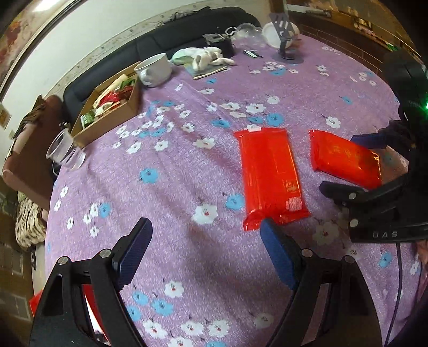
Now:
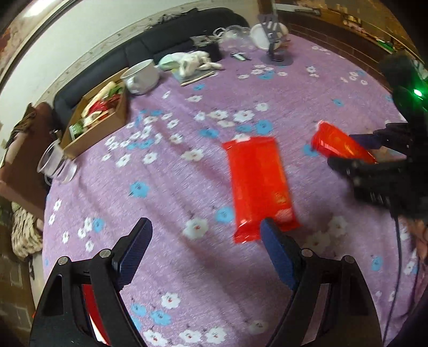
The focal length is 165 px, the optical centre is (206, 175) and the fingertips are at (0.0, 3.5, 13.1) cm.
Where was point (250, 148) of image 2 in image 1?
[262, 138]
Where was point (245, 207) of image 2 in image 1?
[255, 195]
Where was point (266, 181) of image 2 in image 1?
[277, 170]
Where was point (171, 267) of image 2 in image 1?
[177, 254]
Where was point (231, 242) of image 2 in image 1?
[240, 229]
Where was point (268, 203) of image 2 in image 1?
[279, 191]
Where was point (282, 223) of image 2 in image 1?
[291, 212]
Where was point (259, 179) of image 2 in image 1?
[270, 167]
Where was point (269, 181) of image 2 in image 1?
[280, 170]
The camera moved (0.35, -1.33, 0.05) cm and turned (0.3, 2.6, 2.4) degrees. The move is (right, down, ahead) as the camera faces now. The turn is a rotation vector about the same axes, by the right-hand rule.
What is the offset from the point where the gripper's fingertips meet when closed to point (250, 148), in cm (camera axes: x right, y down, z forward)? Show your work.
Match in image 1: (262, 138)
Lens distortion: too large to triangulate
Depth by eye ≈ 17.6 cm
Right of the camera ≈ 4.9 cm
Down from the camera ≈ -2.9 cm
From the fingertips = (right, down, depth) - fingertips = (4.9, -2.9, 17.6) - (0.0, 3.5, 13.1) = (4.9, -6.4, 4.5) cm
Between the fingers? no
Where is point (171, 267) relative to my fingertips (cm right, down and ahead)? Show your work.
Match in image 1: (177, 254)
Lens distortion: too large to triangulate
Depth by eye ≈ 14.4 cm
Right of the camera ≈ -3.4 cm
Down from the camera ≈ 9.3 cm
From the fingertips = (right, down, depth) - fingertips = (-3.4, 9.3, 14.4) - (0.0, 3.5, 13.1) = (-3.4, 5.8, 1.3) cm
Between the fingers? no
